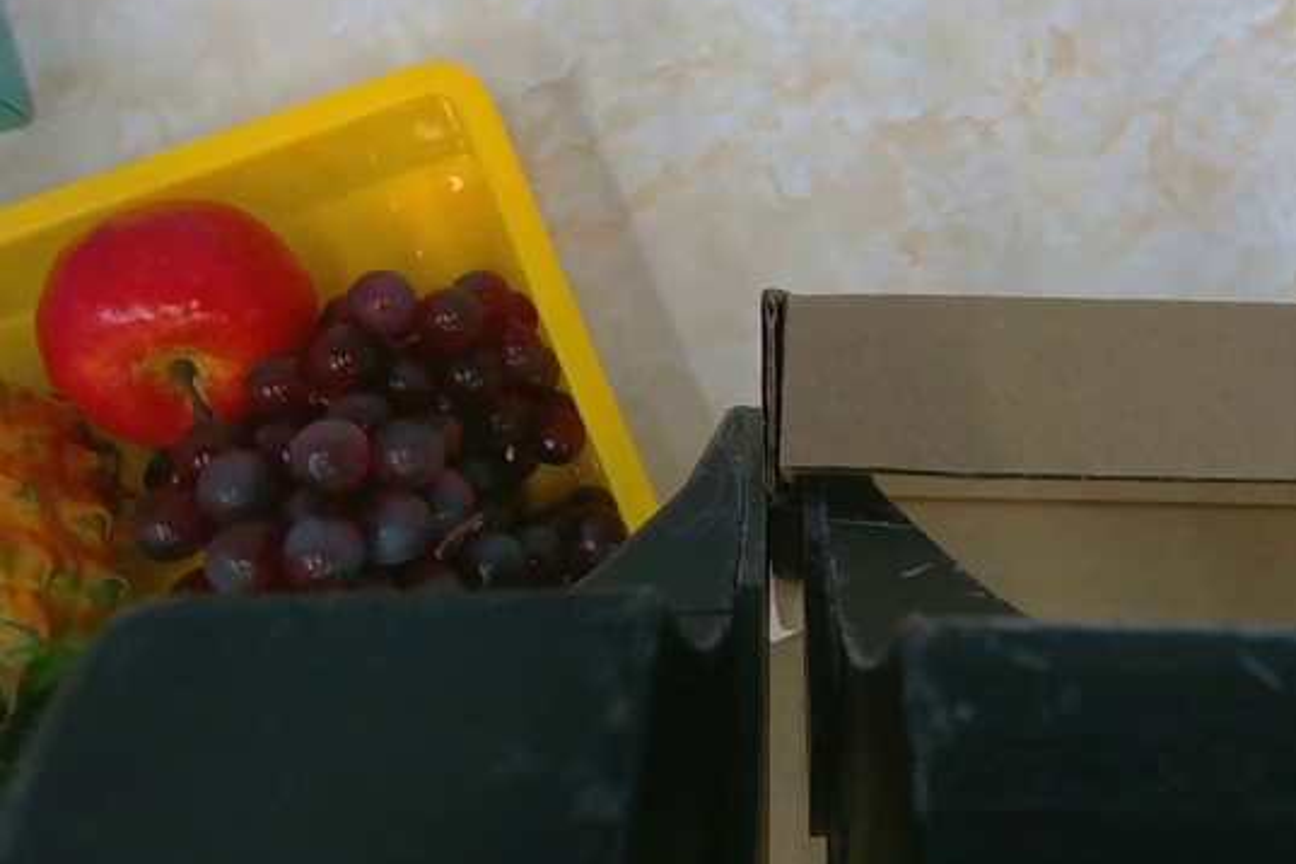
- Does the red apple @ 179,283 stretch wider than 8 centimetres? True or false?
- false
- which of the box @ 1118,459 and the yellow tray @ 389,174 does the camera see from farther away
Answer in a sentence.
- When the box @ 1118,459 and the yellow tray @ 389,174 are compared by camera distance, the farther is the yellow tray.
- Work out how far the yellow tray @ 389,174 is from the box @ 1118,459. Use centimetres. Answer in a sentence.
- The real-world distance between the yellow tray @ 389,174 and the box @ 1118,459 is approximately 32.2 centimetres.
